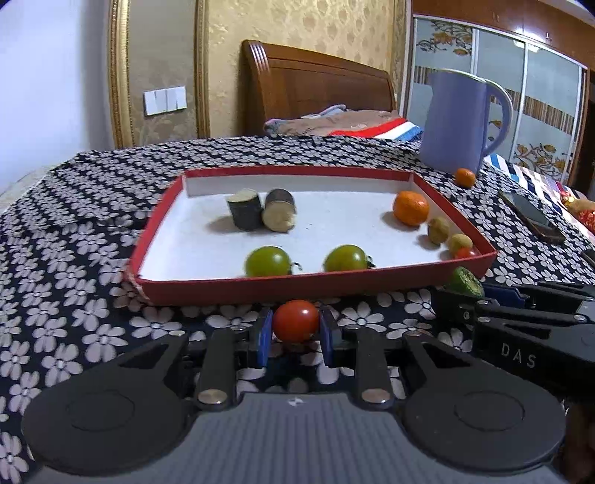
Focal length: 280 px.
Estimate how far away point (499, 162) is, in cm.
150.6
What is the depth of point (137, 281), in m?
0.169
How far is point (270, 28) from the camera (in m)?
1.103
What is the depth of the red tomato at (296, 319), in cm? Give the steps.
True span ≈ 2.3 cm
Endpoints: (296, 299), (296, 344)
Span in the image = 344 - 299 = 45 px
Depth = focal length · true span / span in the image = 280 · 2.3 / 45 = 14.3 cm
